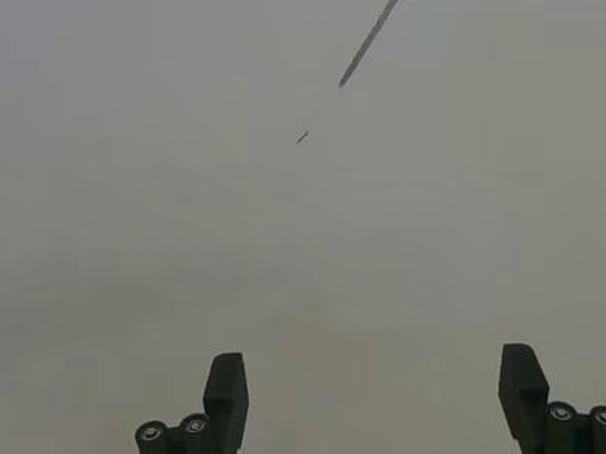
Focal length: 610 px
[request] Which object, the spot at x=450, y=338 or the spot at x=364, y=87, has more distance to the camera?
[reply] The spot at x=450, y=338 is further.
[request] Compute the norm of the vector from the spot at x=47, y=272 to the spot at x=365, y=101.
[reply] I'd say 5.8 inches.
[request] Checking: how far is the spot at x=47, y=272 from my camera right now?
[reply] Its depth is about 10.0 inches.
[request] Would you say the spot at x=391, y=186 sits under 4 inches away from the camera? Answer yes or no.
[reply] No.
